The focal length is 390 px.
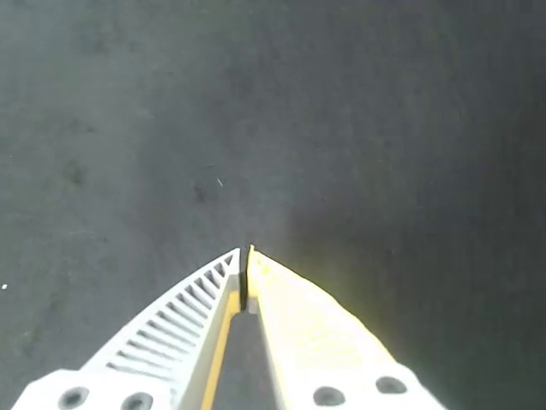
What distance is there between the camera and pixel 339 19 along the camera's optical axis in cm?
16.6

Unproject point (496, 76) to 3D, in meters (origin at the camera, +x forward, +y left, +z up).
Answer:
(0.149, -0.084, 0.048)

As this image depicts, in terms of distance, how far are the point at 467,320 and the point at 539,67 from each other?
97 millimetres

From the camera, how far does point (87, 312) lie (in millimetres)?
163

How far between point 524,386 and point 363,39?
0.140 m

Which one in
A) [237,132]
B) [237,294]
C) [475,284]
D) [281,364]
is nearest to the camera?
[281,364]

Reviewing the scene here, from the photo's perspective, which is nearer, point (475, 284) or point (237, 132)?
point (475, 284)

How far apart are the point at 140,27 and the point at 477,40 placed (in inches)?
5.84

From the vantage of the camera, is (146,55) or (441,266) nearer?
(441,266)

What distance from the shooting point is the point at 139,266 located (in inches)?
6.39

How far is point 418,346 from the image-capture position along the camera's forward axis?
0.138m

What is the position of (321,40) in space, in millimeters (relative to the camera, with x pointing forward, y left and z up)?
(166, -21, 70)

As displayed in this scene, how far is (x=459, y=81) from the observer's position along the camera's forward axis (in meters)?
0.152

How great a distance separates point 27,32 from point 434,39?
19.9 cm

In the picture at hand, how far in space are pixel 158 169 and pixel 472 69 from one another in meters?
0.133

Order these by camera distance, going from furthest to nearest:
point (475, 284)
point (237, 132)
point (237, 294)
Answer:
point (237, 132) > point (475, 284) > point (237, 294)

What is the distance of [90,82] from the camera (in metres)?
0.186

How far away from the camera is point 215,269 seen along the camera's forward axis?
0.117 meters

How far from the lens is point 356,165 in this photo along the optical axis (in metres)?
0.153

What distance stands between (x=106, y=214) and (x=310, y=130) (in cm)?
9.6

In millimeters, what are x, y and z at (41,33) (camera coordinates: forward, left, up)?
(198, 119, 89)

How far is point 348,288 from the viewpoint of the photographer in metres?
0.145

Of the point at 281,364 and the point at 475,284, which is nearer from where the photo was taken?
the point at 281,364
